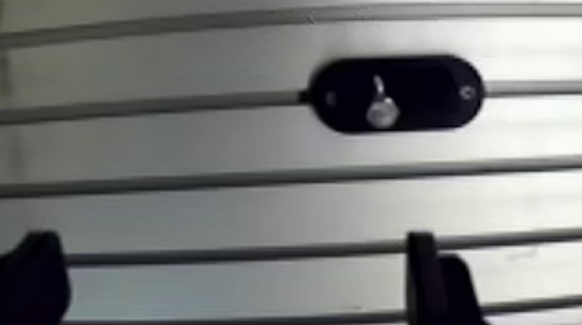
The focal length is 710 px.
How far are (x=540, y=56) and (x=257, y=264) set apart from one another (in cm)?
22.6

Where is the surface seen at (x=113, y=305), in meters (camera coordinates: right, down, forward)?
(-0.123, 0.097, 0.470)

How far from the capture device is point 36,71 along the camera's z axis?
0.436m

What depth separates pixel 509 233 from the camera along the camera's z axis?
0.456 metres

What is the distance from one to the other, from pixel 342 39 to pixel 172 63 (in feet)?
0.346

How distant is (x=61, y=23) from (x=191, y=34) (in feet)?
0.280

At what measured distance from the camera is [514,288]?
0.457 metres

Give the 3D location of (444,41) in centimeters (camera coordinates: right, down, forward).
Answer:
(9.4, -7.5, 42.5)

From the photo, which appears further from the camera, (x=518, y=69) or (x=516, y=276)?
(x=516, y=276)

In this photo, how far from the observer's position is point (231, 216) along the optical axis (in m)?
0.453

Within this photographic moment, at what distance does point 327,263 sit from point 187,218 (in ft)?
0.312

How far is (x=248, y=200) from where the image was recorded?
0.450 m

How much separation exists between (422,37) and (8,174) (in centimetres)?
28.5

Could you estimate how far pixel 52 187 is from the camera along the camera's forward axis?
1.508ft

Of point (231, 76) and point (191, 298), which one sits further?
point (191, 298)

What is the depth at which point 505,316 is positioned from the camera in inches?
18.20

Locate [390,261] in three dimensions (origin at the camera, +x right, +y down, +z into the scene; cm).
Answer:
(6.4, 6.4, 45.5)

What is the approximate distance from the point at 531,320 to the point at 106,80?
0.326 meters

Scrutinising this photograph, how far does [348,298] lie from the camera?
0.462 metres

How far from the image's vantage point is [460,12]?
1.395ft
